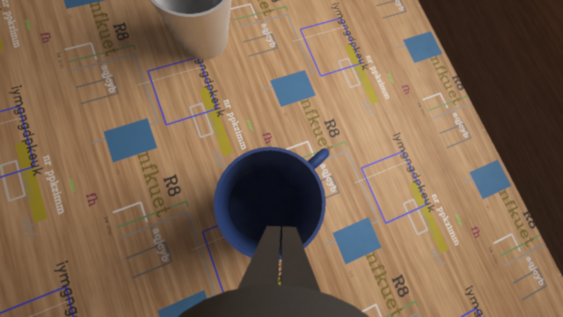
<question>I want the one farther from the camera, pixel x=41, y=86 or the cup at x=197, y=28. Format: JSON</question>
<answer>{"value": "pixel x=41, y=86"}</answer>
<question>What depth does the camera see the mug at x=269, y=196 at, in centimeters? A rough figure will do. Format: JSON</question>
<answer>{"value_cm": 32}</answer>
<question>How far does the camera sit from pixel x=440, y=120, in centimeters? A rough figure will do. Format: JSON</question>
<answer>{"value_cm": 37}</answer>
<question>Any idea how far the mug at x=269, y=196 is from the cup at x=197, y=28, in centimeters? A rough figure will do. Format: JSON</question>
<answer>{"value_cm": 20}</answer>
